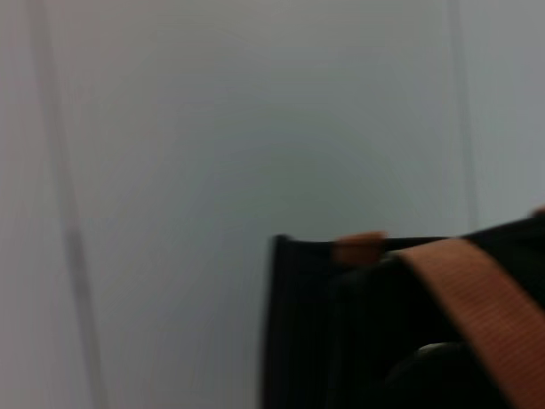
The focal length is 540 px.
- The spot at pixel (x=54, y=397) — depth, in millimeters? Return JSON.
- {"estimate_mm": 415}
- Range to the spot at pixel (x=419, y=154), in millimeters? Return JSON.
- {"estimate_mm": 552}
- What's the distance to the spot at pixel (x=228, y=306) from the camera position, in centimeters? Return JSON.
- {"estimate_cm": 47.1}
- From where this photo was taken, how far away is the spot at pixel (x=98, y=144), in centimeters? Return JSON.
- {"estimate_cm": 41.0}
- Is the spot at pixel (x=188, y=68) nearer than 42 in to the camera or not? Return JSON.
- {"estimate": true}
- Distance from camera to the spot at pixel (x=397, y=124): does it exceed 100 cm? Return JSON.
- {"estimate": false}
